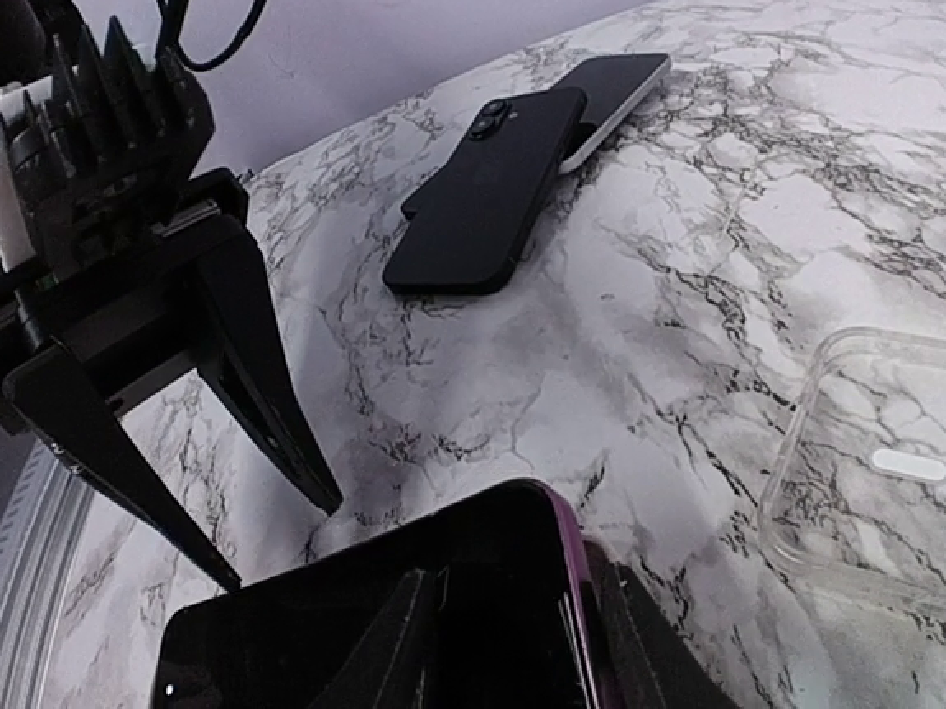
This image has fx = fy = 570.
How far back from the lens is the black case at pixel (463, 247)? 25.5 cm
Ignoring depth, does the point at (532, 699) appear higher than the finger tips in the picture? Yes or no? no
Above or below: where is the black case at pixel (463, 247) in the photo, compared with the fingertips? above
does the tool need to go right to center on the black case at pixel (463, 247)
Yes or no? no
